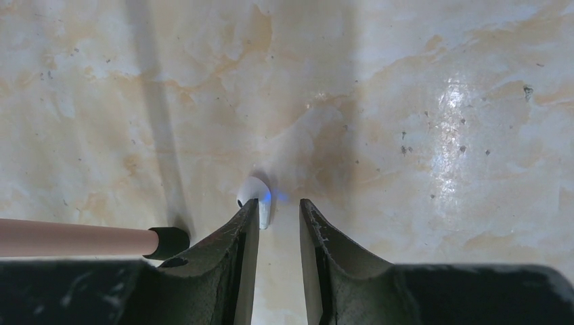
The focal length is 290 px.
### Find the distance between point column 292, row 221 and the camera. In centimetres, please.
About 16.4 cm.

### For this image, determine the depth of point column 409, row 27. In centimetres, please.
About 12.2 cm.

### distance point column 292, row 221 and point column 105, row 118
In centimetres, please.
About 12.9 cm.

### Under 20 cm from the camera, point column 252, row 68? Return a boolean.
True

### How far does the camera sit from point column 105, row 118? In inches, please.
About 7.0 in.

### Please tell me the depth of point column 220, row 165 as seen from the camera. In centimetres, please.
About 16.5 cm.

